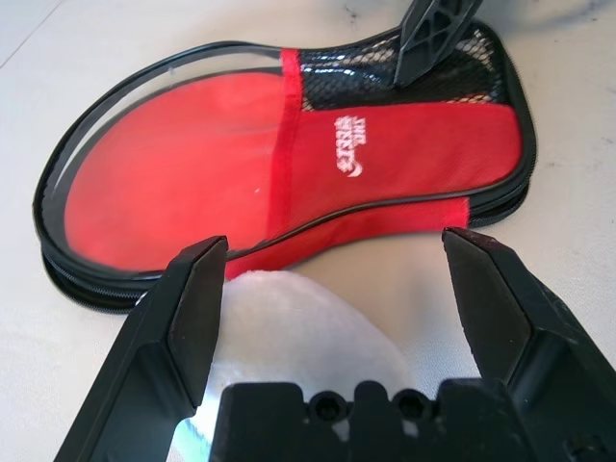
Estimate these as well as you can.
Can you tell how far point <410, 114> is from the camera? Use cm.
19.7 centimeters

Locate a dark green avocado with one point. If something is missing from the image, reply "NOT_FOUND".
NOT_FOUND

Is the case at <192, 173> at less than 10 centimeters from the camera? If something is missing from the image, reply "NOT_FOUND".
no

